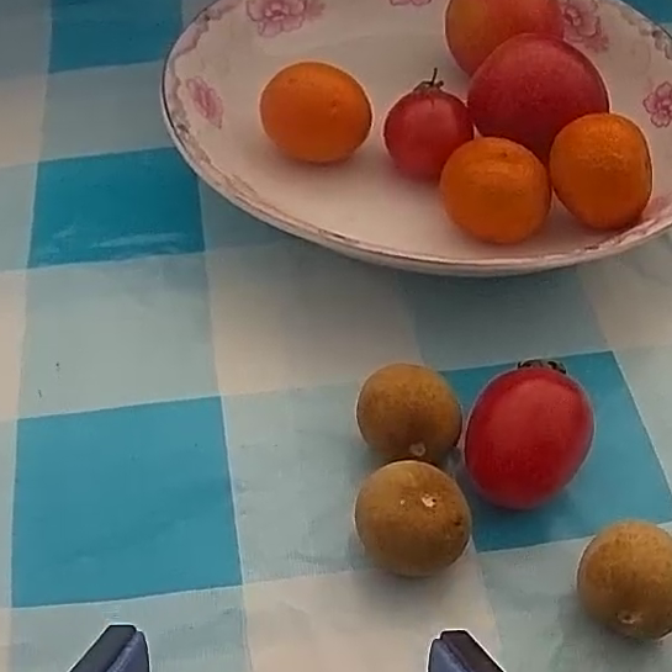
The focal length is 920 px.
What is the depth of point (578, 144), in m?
0.249
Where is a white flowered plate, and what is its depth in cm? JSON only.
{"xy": [229, 167], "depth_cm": 27.4}
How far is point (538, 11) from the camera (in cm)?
29.0
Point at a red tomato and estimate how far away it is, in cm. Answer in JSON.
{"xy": [530, 434], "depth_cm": 21.4}
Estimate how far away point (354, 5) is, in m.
0.335
